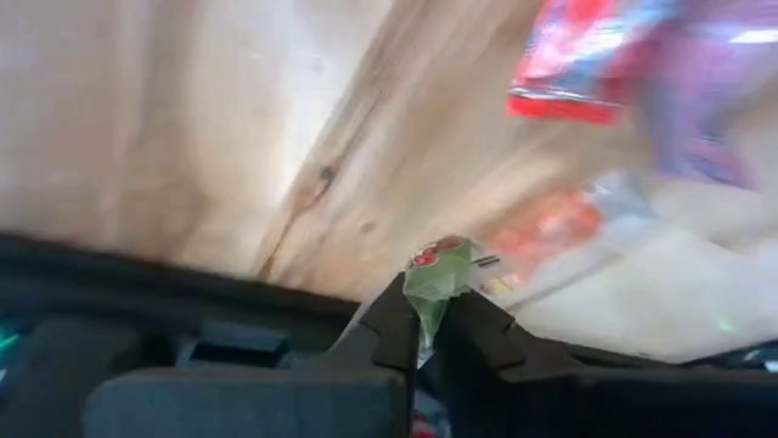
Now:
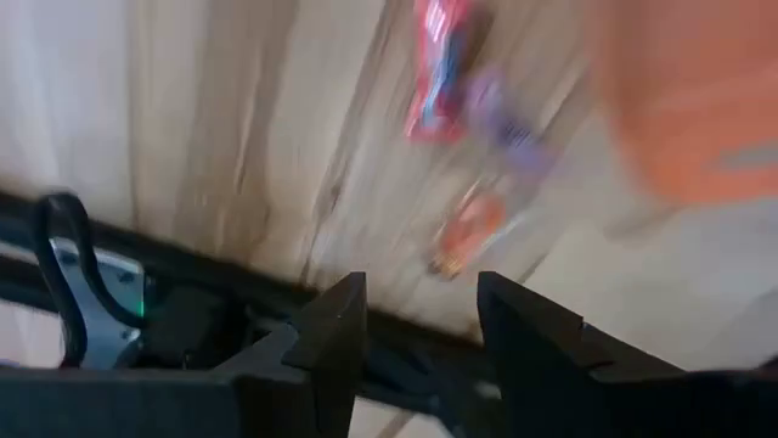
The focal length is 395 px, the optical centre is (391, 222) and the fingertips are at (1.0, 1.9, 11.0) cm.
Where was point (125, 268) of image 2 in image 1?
out of view
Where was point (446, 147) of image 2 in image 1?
[546, 125]
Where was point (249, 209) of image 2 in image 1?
[160, 194]
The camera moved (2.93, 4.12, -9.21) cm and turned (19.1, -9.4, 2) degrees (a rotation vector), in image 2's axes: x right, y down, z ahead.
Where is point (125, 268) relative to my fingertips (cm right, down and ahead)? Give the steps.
In image 1: out of view, so can't triangulate
Depth: about 22.2 cm
Right of the camera: about -15.1 cm
Down from the camera: about 2.6 cm
Offset = (right, down, depth) - fingertips = (-15.1, 2.6, 22.2) - (1.0, 1.9, 11.0) = (-16.1, 0.7, 11.2) cm
Between the fingers? no
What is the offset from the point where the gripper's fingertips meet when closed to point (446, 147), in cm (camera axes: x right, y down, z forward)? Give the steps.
In image 1: (546, 125)
Lens distortion: small
Corrected for the turn = (546, 125) rotated by (-19.1, 9.4, -2) degrees = (620, 250)
Shift in x = 620 - 446 = 174 px
Pixels from centre = 620 - 391 = 229 px
Depth = (focal length * move right - pixels from centre * move ahead) / shift = (395 * 2.93 - 229 * (-9.21)) / 174 = (1157.35 - (-2109.09)) / 174 = 3266.44 / 174 = 18.8 cm
Right of the camera = (x - centre x) * depth / focal length = (446 - 391) * 18.8 / 395 = 2.6 cm
Down from the camera = (y - centre y) * depth / focal length = (147 - 222) * 18.8 / 395 = -3.6 cm
Offset = (right, down, depth) - fingertips = (2.6, -3.6, 18.8) - (1.0, 1.9, 11.0) = (1.6, -5.5, 7.8) cm
Between the fingers? no
